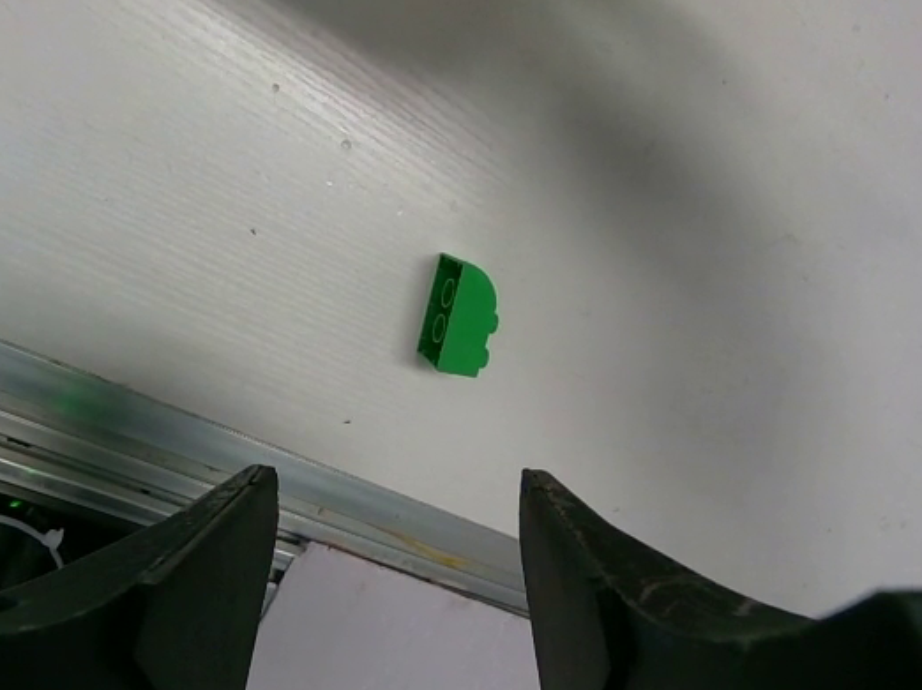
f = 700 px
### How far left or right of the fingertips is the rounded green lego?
That's 21 mm right.

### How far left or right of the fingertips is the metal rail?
That's 139 mm left.

